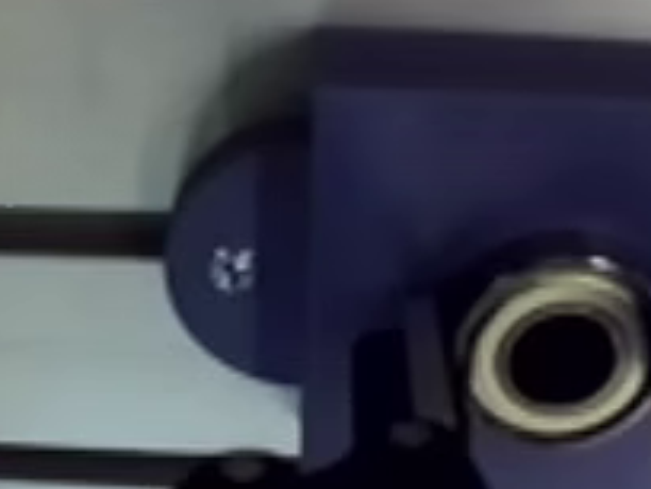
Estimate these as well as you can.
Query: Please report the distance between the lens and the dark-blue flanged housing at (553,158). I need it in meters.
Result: About 0.168 m from the camera.
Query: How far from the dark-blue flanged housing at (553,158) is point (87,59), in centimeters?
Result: 7.3 cm or so.
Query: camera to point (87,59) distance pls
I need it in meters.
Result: Close to 0.186 m.
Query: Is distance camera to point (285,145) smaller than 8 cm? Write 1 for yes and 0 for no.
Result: 0
